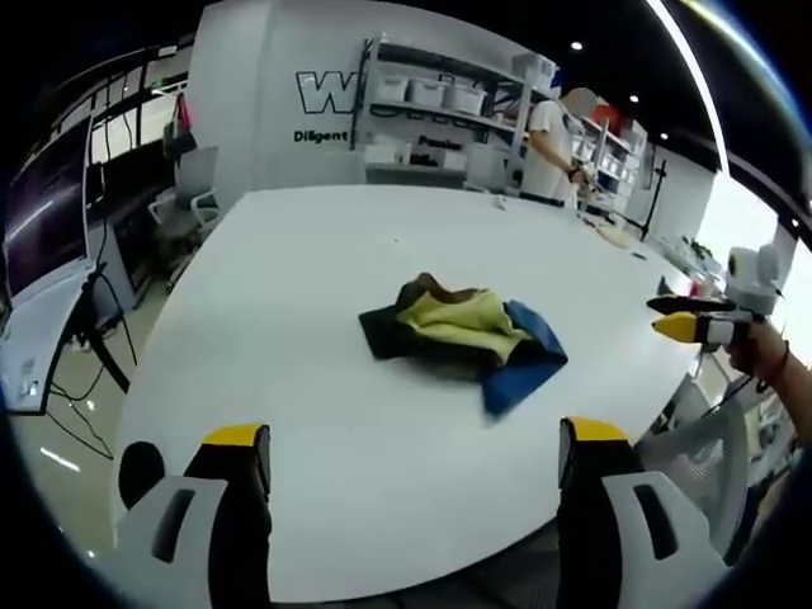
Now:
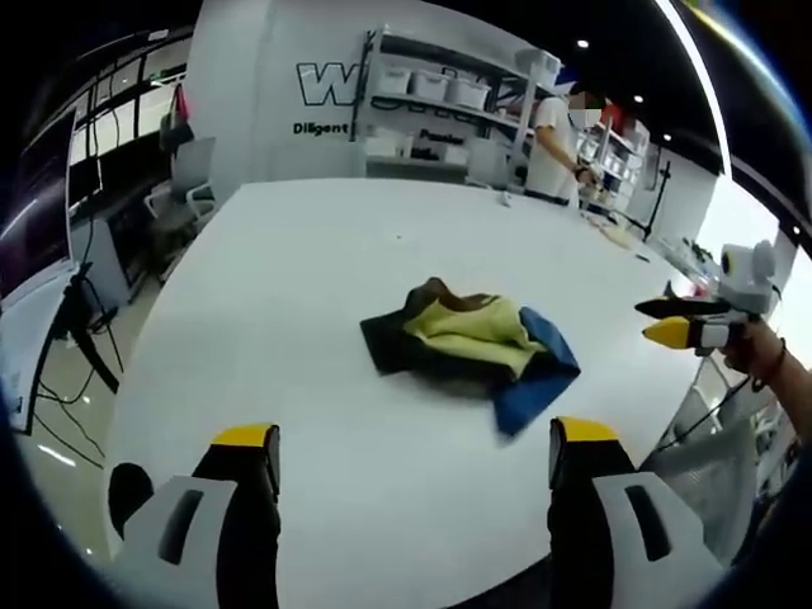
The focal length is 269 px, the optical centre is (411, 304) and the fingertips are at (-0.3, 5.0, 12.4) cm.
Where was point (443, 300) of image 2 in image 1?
[433, 292]
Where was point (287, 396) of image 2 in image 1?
[286, 387]
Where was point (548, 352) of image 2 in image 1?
[534, 340]
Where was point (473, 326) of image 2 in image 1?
[462, 316]
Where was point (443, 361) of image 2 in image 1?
[436, 348]
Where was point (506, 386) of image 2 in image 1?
[493, 370]
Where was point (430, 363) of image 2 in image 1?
[424, 350]
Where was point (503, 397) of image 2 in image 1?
[490, 381]
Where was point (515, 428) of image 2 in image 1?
[501, 408]
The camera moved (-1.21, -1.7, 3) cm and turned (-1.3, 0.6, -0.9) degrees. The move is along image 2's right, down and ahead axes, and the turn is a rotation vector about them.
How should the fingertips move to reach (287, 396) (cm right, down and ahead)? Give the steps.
In image 1: (286, 387)
Lens distortion: too large to triangulate
Estimated depth ~ 24.3 cm
Right of the camera ~ -12.7 cm
Down from the camera ~ 9.4 cm
From the fingertips = (right, down, depth) - fingertips = (-12.7, 9.4, 24.3) - (-0.3, 5.0, 12.4) = (-12.4, 4.4, 11.9) cm
Between the fingers? no
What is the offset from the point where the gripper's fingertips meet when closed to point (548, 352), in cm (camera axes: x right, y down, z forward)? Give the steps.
In image 1: (534, 340)
Lens distortion: too large to triangulate
Estimated depth ~ 29.7 cm
Right of the camera ~ 16.8 cm
Down from the camera ~ 5.8 cm
From the fingertips = (right, down, depth) - fingertips = (16.8, 5.8, 29.7) - (-0.3, 5.0, 12.4) = (17.1, 0.8, 17.3) cm
Between the fingers? no
